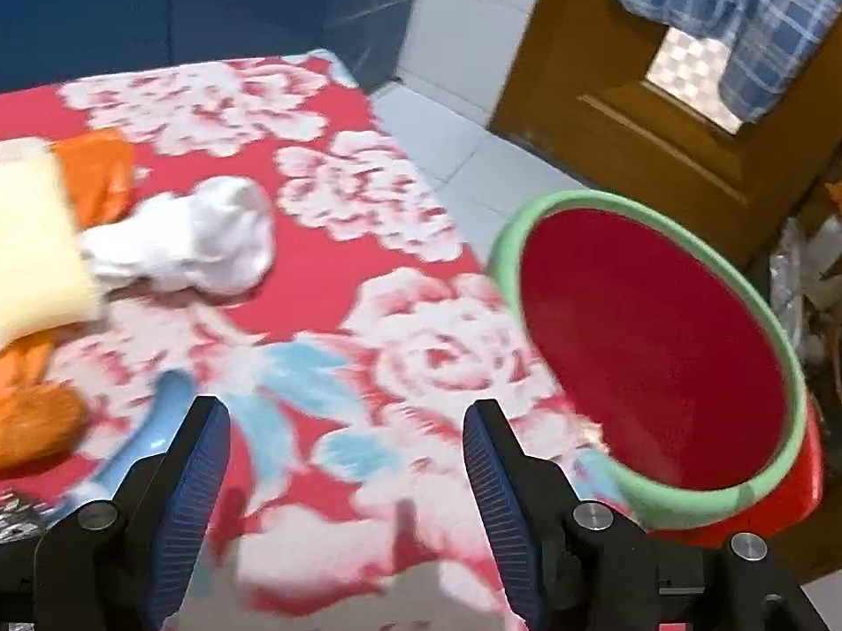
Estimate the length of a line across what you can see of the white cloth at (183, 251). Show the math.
Actual size ≈ 4.3 cm
Edges: (165, 192), (195, 287)
Apparent size = √((195 - 165)² + (287 - 192)²) = 100 px
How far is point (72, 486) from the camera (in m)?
0.16
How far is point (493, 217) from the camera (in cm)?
116.8
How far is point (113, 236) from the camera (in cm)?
21.8
